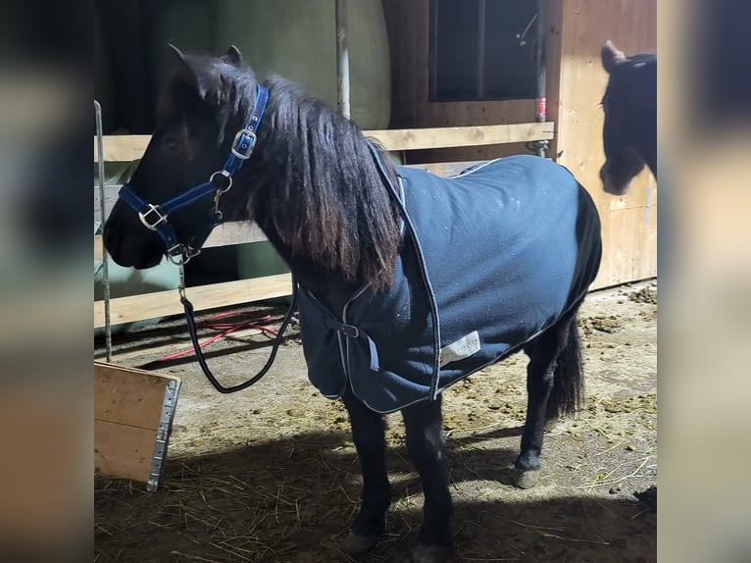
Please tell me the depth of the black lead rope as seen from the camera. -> Approximately 9 ft.
